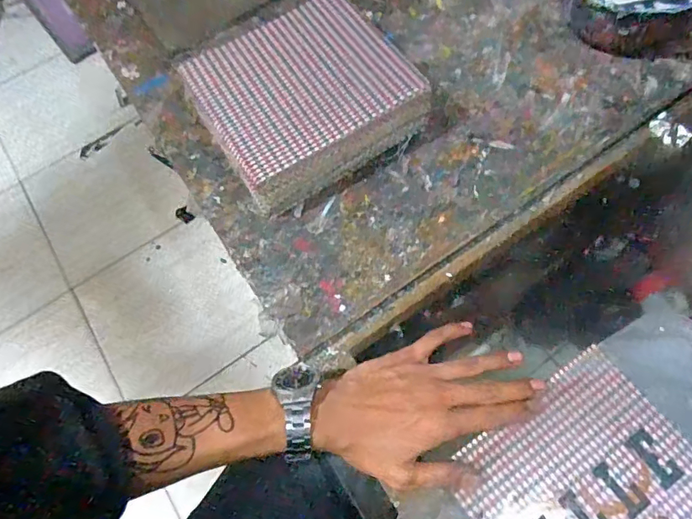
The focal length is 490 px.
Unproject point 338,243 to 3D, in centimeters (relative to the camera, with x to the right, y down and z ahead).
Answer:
(-0.7, -1.5, 48.1)

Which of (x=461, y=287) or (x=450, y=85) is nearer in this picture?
(x=461, y=287)

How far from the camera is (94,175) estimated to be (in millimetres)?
1249

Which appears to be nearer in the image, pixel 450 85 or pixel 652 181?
pixel 652 181

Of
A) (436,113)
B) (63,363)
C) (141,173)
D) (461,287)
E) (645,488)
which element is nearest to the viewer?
(645,488)

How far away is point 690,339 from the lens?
0.399m

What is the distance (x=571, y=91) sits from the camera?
524mm

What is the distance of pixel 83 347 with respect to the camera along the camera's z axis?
3.597ft

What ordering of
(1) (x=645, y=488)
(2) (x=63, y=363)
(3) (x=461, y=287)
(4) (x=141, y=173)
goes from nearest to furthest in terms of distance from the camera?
(1) (x=645, y=488) < (3) (x=461, y=287) < (2) (x=63, y=363) < (4) (x=141, y=173)

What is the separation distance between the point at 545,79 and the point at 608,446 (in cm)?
38.1

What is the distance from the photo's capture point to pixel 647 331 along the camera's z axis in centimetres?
40.8

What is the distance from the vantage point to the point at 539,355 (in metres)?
0.410

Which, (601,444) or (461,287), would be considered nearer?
(601,444)

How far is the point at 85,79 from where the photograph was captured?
1.345 m

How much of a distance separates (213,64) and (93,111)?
1043 millimetres

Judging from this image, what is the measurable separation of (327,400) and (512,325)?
0.586 feet

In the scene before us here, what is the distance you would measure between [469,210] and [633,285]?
0.162 m

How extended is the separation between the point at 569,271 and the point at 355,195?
21.8 cm

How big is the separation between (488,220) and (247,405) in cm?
28.1

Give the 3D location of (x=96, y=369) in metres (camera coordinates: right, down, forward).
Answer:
(-0.538, 0.238, 1.083)

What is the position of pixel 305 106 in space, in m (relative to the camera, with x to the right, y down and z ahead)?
(-0.037, -0.145, 0.470)

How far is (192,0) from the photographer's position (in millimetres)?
628

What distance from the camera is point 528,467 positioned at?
0.380 m
